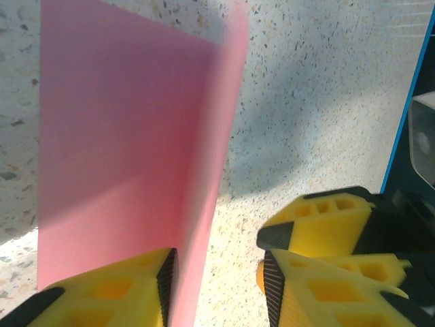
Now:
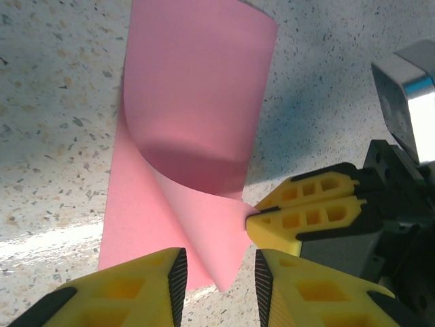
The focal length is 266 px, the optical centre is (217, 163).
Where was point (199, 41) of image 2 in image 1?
[141, 92]
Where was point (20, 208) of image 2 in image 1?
out of view
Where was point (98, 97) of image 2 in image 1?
[1, 208]
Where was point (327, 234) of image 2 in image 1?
moved
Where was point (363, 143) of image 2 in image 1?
[334, 145]
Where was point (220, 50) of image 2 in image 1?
[171, 96]
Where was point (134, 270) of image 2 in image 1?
on the gripper
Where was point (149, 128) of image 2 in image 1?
[87, 218]
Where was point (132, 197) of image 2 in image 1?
hidden
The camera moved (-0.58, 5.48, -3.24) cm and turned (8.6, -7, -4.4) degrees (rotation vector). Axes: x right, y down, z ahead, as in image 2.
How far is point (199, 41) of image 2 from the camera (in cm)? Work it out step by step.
Match in image 1: (141, 92)
Lens distortion: small
With the camera's turn undone = (141, 92) rotated by (-8.6, 7, 4.4) degrees = (181, 131)
Parallax in y = 131 - 41 = 90 px
Pixels from centre = 131 - 163 = -32 px
Depth = (focal length * move down - pixels from centre * move ahead) / parallax = (266 * 5.48 - (-32) * (-3.24)) / 90 = (1457.68 - 103.68) / 90 = 1354 / 90 = 15.0 cm
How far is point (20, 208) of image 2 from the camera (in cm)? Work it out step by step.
Match in image 1: out of view, so can't triangulate
Depth: about 11.7 cm
